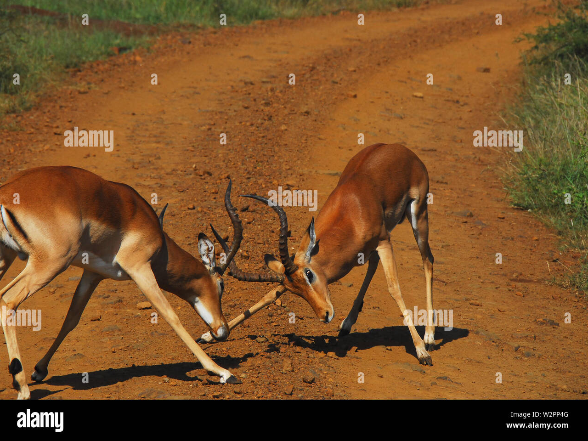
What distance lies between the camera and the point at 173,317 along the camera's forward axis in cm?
558

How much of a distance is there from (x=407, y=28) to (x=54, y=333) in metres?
15.7

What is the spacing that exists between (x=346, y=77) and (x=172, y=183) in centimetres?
659

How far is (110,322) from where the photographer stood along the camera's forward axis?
271 inches

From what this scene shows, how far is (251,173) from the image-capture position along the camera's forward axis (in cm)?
1038

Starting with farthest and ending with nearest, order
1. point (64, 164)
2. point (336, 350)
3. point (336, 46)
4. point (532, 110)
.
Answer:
point (336, 46) → point (532, 110) → point (64, 164) → point (336, 350)

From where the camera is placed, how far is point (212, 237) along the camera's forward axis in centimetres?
832

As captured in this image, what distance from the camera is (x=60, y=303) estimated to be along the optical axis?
7.26 meters

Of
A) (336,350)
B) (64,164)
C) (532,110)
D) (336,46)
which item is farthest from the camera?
(336,46)

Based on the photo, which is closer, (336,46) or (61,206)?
(61,206)

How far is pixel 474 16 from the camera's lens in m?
21.1

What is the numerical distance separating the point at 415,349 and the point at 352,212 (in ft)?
4.93

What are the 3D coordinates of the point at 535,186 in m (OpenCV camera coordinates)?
(3.81, -0.53, 10.55)

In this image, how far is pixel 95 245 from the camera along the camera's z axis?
5454 millimetres

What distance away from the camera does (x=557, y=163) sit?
10.4 m

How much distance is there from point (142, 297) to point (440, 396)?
11.4ft

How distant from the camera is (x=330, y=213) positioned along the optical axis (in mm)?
6591

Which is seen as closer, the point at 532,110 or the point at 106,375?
the point at 106,375

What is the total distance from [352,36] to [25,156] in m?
10.6

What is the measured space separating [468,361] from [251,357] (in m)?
2.13

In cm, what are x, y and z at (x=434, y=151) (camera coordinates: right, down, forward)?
(259, -126, 1231)

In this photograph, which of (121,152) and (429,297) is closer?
(429,297)

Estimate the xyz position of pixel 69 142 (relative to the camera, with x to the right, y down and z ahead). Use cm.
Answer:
(-379, -131, 1129)
